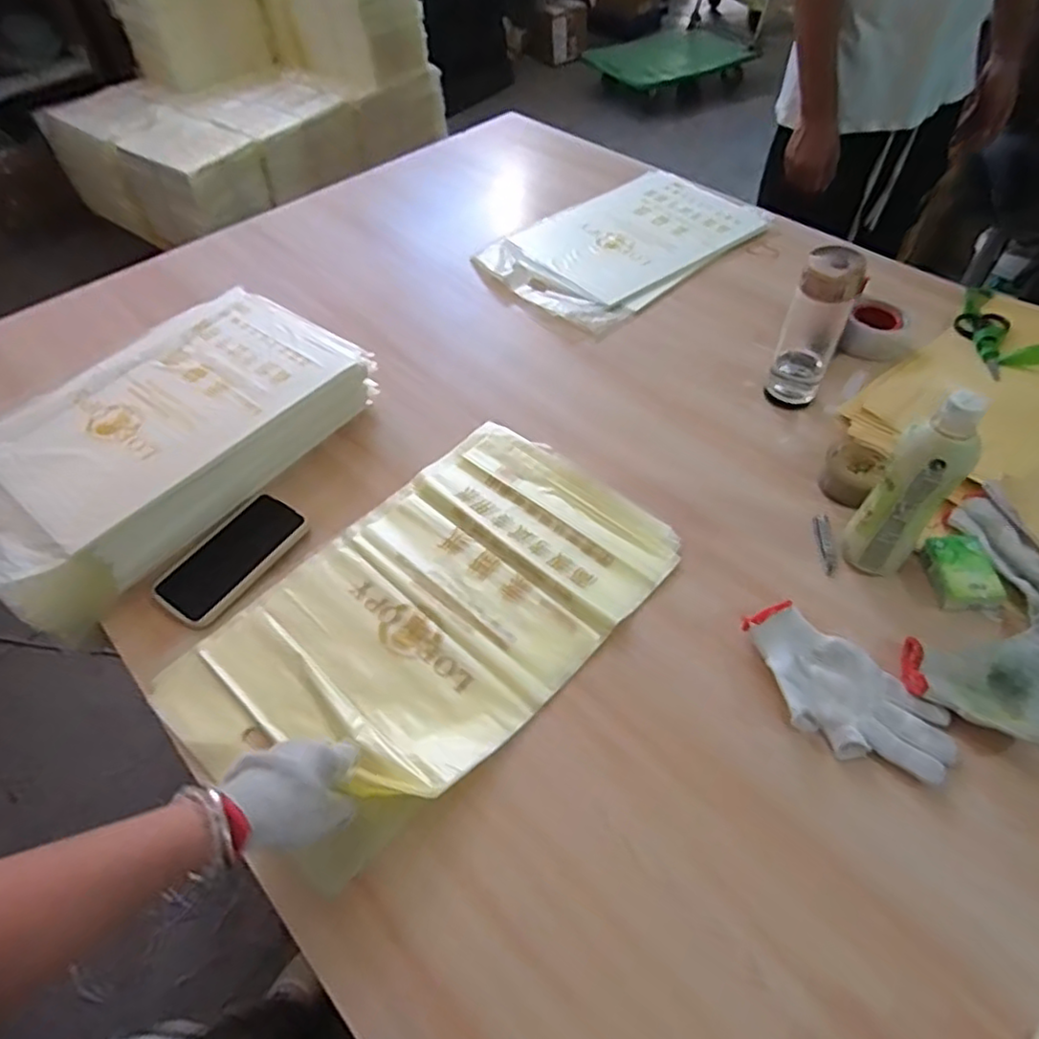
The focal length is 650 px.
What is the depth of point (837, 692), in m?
0.573
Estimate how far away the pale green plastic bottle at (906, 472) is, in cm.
61.3
